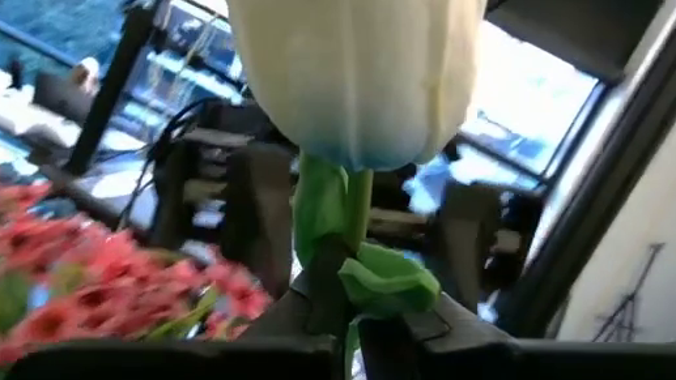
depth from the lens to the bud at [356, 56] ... 8.6 cm
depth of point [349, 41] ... 8.4 cm
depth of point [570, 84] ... 318.2 cm
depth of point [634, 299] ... 309.9 cm
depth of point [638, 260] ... 298.8 cm
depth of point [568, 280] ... 42.9 cm
